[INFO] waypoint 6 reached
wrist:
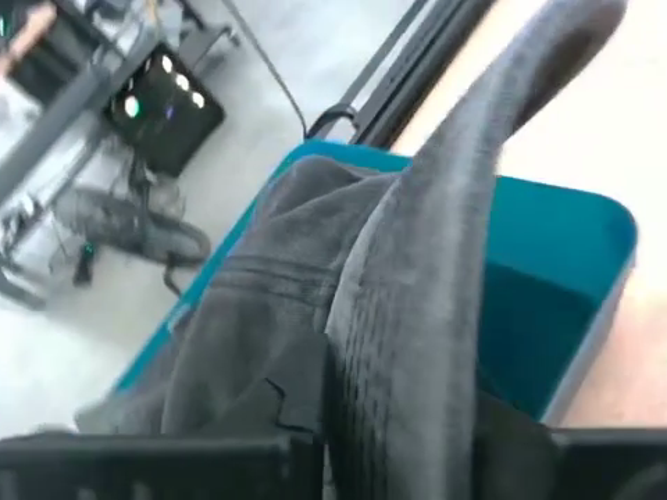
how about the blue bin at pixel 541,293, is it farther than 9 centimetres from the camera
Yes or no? Yes
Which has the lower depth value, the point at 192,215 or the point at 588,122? point at 588,122
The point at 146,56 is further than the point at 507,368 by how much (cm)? 177.8
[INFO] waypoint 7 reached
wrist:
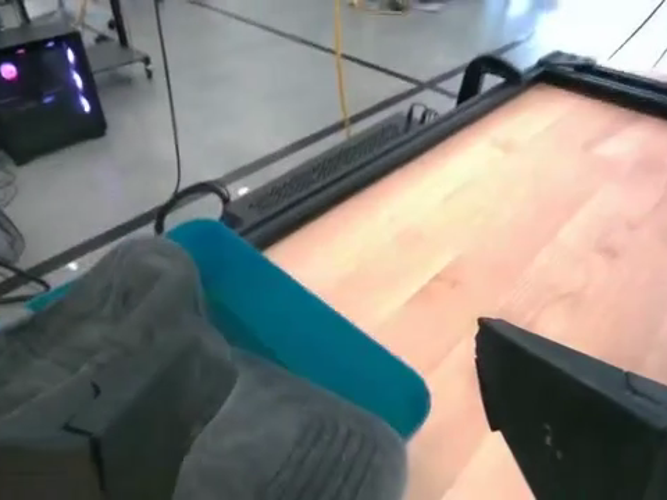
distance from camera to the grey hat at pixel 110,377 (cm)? 7.2
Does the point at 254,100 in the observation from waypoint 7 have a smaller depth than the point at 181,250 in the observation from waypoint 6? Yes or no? No
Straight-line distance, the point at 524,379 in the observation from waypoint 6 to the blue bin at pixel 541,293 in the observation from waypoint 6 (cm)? 4.0
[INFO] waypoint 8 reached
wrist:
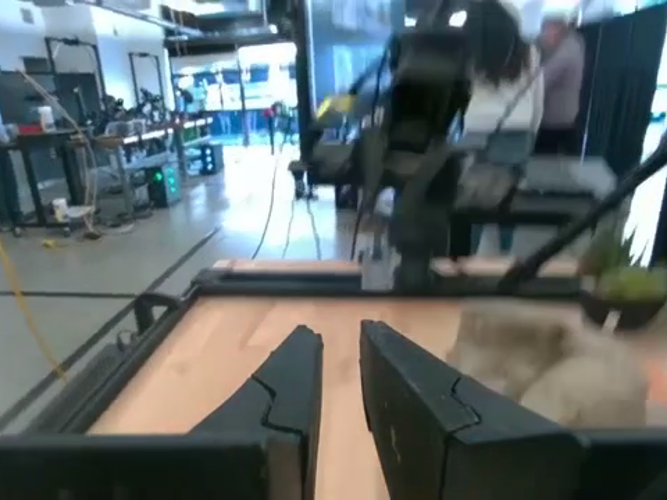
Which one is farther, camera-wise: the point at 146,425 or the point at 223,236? point at 223,236
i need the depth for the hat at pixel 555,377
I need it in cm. 28.9
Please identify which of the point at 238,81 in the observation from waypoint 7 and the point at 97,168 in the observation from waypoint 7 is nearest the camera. point at 97,168 in the observation from waypoint 7
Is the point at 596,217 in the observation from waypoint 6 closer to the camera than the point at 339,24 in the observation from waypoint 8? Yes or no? Yes
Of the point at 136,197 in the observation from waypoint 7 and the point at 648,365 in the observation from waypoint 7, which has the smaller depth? point at 648,365 in the observation from waypoint 7
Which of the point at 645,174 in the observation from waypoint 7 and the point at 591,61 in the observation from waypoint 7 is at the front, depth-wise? point at 645,174 in the observation from waypoint 7
